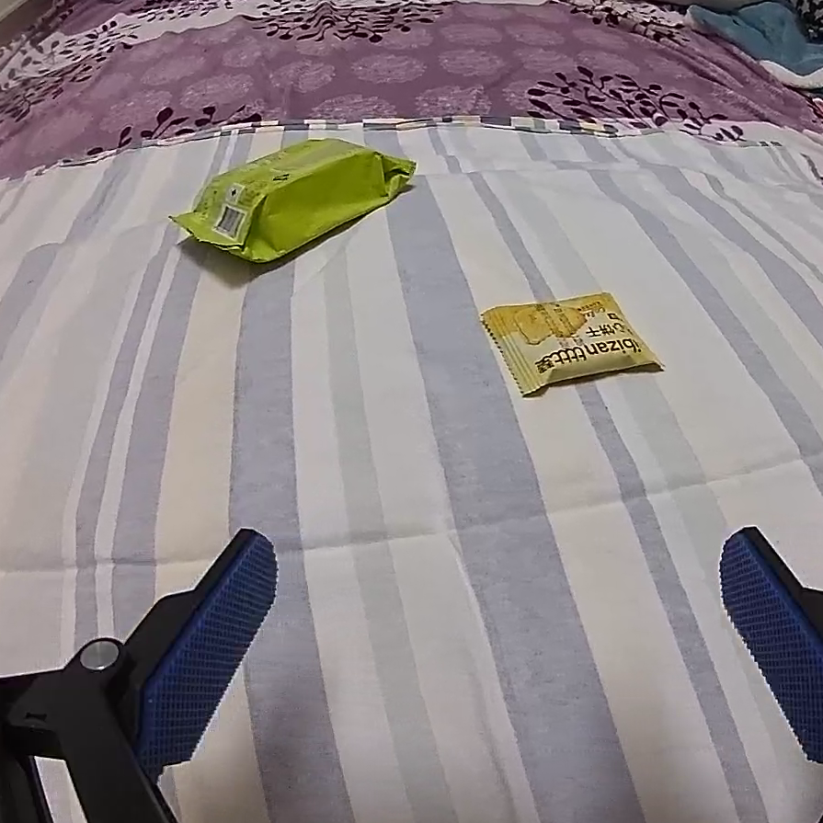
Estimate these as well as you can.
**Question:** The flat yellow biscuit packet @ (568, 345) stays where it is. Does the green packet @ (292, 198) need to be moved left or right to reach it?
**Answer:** Right

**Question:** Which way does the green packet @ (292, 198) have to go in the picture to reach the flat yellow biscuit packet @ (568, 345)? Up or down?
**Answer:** Down

